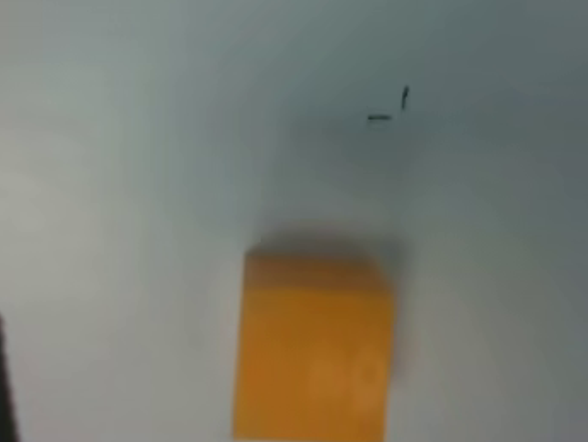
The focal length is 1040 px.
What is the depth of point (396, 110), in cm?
31.9
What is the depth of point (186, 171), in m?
0.314
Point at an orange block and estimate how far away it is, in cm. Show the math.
Position in the image: (317, 321)
Edge pixels: (308, 441), (320, 259)
Apparent span = sqrt((320 - 308)^2 + (441 - 259)^2) = 182 px
Real span ≈ 5.2 cm
Distance from the camera = focal length * real span / apparent span = 1040 * 5.2 / 182 = 29.7 cm
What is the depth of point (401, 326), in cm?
31.7
